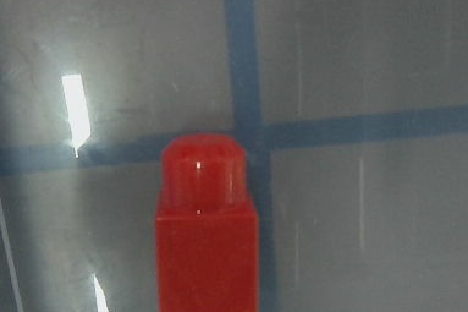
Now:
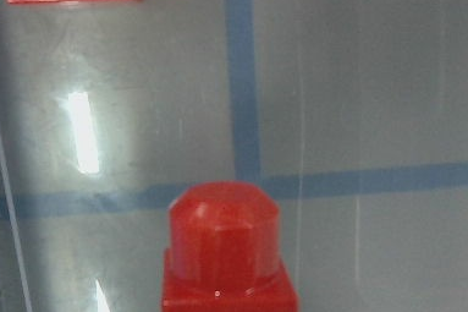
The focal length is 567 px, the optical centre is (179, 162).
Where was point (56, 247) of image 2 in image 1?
[41, 205]
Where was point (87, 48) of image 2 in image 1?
out of view
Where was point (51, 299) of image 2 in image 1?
[37, 262]
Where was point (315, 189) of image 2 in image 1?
[321, 135]
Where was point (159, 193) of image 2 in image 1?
[151, 144]
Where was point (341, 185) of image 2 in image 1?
[348, 130]
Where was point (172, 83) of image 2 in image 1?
[163, 21]
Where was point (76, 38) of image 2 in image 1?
out of view
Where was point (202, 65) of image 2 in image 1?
[195, 0]
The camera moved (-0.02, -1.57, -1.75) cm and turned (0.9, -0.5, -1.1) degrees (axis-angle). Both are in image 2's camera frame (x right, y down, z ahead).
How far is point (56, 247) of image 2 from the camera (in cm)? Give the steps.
Same point in image 1: (41, 205)
Lens distortion: small
Without the rotation = (41, 205) rotated by (-0.9, 0.5, 1.1) degrees = (45, 211)
Parallax in y = 211 - 247 = -36 px
Pixels from centre = 211 - 162 = 49 px
Depth = (focal length × move down - pixels from centre × move ahead) / parallax = (567 × (-1.57) - 49 × (-1.75)) / (-36) = (-890.19 - (-85.75)) / (-36) = -804.44 / (-36) = 22.3 cm
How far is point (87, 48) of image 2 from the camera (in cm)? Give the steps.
Same point in image 1: out of view, so can't triangulate
Depth ≈ 20.7 cm
